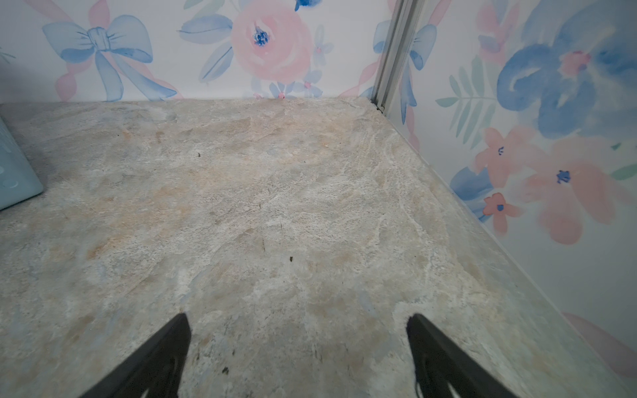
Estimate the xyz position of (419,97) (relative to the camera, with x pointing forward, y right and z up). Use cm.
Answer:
(43.0, 21.0, 18.4)

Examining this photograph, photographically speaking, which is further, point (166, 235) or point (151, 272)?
point (166, 235)

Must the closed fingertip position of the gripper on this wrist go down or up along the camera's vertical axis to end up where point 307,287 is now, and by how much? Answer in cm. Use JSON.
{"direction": "down", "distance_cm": 2.5}

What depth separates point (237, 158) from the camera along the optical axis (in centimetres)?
32.1

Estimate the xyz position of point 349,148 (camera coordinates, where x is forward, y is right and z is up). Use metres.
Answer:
(0.369, 0.064, 0.078)

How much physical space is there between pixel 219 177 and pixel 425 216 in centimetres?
26.6

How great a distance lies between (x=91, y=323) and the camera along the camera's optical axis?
0.557 ft

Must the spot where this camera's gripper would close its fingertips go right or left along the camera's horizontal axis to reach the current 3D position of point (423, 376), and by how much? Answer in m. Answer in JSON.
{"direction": "right", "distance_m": 0.038}

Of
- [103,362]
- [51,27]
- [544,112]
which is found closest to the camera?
[103,362]

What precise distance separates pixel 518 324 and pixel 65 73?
645 millimetres

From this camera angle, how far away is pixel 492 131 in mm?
302

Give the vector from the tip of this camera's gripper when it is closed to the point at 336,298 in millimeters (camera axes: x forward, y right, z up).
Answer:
(105, 23, -32)

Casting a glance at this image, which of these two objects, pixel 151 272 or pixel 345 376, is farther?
pixel 151 272

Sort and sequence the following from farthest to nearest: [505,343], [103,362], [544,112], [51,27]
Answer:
[51,27] > [544,112] > [505,343] > [103,362]

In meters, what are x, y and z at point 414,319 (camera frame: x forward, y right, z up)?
(0.085, 0.040, -0.043)

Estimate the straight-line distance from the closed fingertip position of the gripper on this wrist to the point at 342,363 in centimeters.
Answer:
10.0

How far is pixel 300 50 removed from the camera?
0.39m

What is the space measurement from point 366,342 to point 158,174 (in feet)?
0.95

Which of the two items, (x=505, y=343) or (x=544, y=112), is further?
(x=544, y=112)

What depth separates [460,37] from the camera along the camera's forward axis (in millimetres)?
340

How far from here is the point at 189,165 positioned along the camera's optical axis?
29.9cm

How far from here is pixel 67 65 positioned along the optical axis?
0.34 m

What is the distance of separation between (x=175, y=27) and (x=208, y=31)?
0.04 m

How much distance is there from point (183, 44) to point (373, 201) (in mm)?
370

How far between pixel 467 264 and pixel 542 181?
4.98 inches

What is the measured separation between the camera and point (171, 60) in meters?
0.36

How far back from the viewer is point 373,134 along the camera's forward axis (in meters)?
0.41
